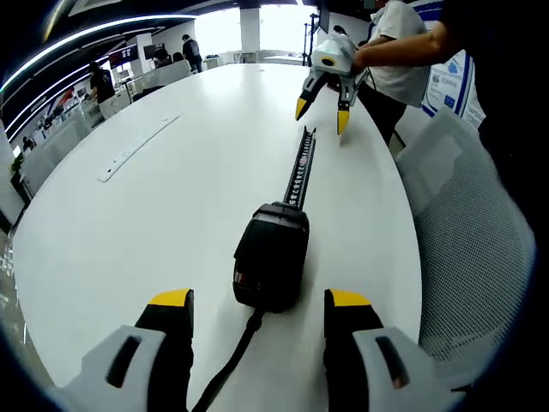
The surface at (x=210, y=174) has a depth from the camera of 27.0 centimeters.
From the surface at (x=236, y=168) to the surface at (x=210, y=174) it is 4.2 centimeters.
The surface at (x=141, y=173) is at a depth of 27.6 centimeters.
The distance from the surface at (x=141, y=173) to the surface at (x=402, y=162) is 53.7 centimeters.
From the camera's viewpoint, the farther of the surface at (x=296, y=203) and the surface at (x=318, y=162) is the surface at (x=318, y=162).
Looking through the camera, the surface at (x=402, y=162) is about 31.0 centimeters away.
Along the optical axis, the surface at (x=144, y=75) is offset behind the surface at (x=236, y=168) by 95.1 centimeters.
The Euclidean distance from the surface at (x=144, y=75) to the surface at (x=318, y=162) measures 219.0 centimeters.
